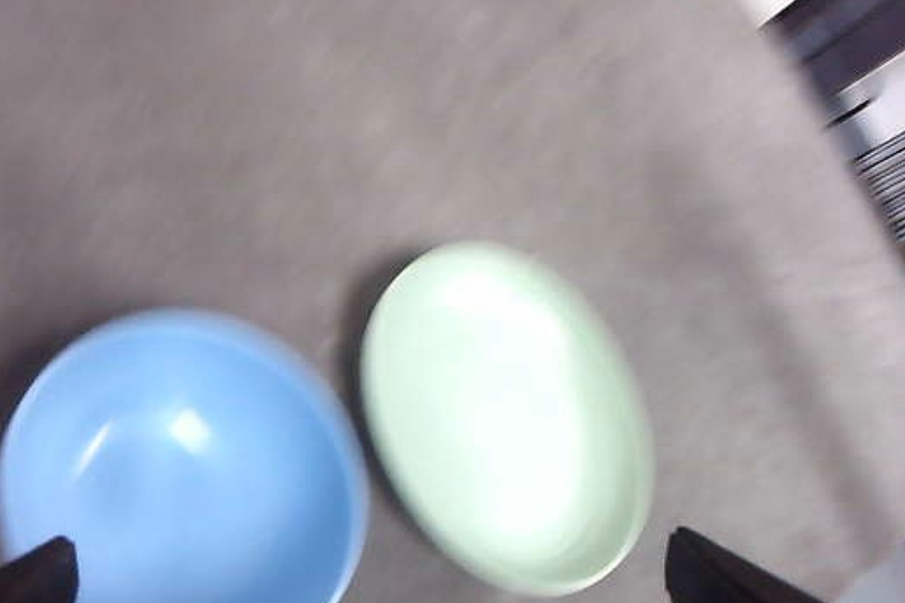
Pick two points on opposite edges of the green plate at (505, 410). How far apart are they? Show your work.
True span ≈ 20.0 cm
Opposite edges: (425, 256), (589, 584)
Span in pixels = √((589 − 425)² + (584 − 256)²) = 367 px
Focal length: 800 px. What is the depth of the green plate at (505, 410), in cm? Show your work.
Distance = focal length × true span ÷ span in pixels = 800 × 20.0 ÷ 367 = 43.6 cm
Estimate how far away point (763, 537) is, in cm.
57.1
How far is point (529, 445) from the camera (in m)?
0.472
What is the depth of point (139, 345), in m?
0.315
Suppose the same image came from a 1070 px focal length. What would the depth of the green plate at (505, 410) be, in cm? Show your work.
Distance = focal length × true span ÷ span in pixels = 1070 × 20.0 ÷ 367 = 58.3 cm
